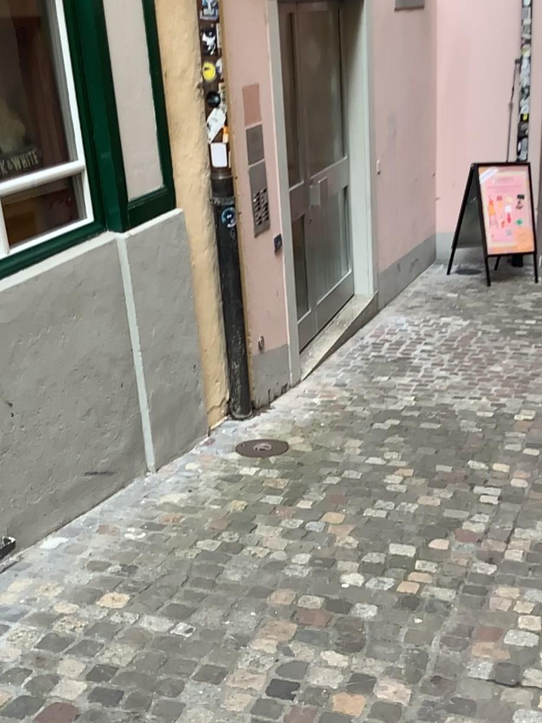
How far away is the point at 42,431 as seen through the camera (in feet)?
11.3

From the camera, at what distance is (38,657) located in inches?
107

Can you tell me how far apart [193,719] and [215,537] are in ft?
3.77

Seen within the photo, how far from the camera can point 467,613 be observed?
2977 millimetres

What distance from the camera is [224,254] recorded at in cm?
476

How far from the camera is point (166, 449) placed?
4.37 metres

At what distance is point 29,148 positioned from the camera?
3590 mm

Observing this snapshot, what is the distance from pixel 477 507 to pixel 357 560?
2.44 feet

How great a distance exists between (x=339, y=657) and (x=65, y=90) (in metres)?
2.29

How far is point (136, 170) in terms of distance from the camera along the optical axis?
401cm

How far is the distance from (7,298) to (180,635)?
125 cm

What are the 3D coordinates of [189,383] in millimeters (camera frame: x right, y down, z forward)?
(-389, 104, 4515)

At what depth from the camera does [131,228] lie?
13.0 ft

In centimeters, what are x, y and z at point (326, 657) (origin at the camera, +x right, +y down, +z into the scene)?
(16, 87, 274)

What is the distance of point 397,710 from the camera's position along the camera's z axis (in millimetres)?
2482

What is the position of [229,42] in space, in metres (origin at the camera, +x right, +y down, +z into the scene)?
(-0.20, -1.52, 4.52)
